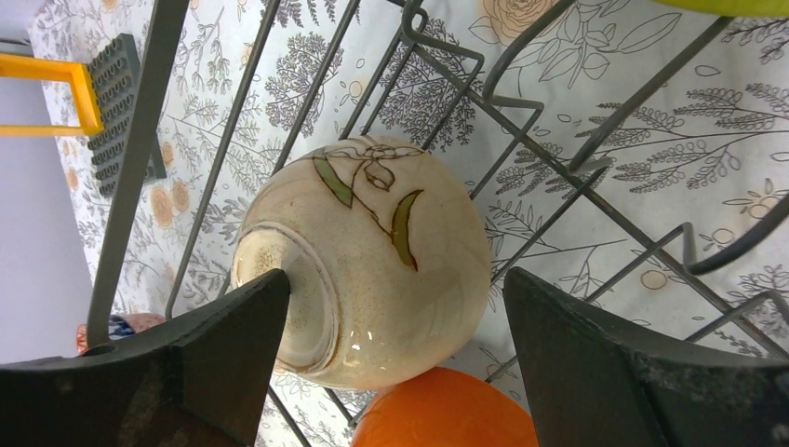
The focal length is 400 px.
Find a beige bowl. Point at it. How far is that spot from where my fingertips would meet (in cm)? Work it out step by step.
Where the fingertips would meet: pixel (396, 277), depth: about 14.9 cm
Beige bowl: pixel (363, 221), depth: about 13.7 cm
Ahead = object depth - fingertip depth = 13.7 - 14.9 = -1.2 cm
Right of the fingertips: about -1.1 cm
Down from the fingertips: about -2.1 cm
Distance = sqrt(ahead^2 + right^2 + down^2) = sqrt((-1.2)^2 + (-1.1)^2 + (-2.1)^2) = 2.7 cm
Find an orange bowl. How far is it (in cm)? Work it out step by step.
Position in the image: (442, 410)
Opposite edges: (368, 406), (518, 406)
Size in the image = 518 - 368 = 150 px
Actual size: about 7.0 cm
Distance from the camera = focal length * actual size / size in the image = 400 * 7.0 / 150 = 18.7 cm
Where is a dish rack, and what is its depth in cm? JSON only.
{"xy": [581, 171], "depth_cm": 16.5}
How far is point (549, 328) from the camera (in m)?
0.105
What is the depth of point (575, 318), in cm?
9.4
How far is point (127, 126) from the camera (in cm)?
36.1
